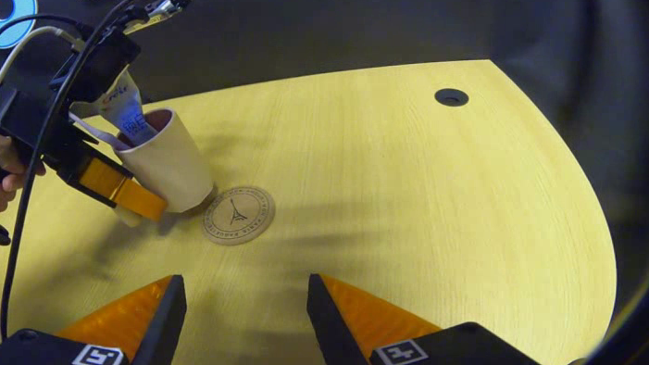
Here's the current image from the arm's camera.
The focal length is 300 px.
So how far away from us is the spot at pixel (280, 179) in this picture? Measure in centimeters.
35.2

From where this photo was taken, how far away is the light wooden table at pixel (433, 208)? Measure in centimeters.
29.0

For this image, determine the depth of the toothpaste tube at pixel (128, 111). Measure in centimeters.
23.5

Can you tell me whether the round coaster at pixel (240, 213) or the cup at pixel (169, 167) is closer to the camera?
cup

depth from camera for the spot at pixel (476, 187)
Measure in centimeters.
29.9

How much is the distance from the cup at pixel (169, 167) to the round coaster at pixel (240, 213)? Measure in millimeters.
99

